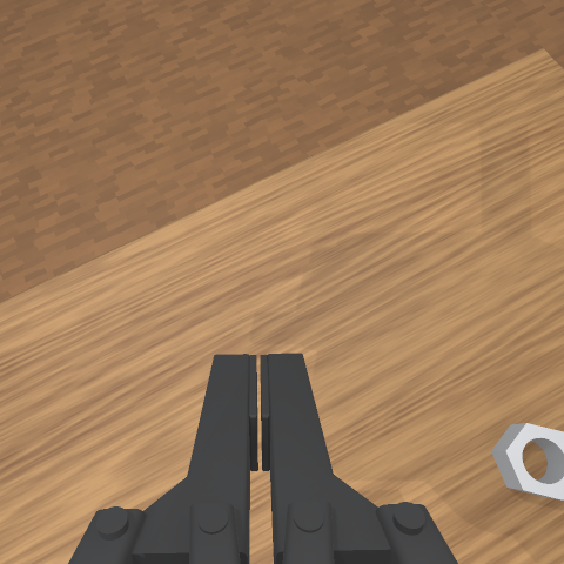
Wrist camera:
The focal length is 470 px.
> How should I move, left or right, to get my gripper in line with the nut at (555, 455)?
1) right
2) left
1
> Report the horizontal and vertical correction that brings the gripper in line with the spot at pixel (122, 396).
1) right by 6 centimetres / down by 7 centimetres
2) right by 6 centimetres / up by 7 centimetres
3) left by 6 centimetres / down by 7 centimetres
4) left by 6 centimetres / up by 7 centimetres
3
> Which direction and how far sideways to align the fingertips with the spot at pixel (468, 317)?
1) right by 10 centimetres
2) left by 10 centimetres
1
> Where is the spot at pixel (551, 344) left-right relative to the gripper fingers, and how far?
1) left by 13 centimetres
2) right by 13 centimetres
2
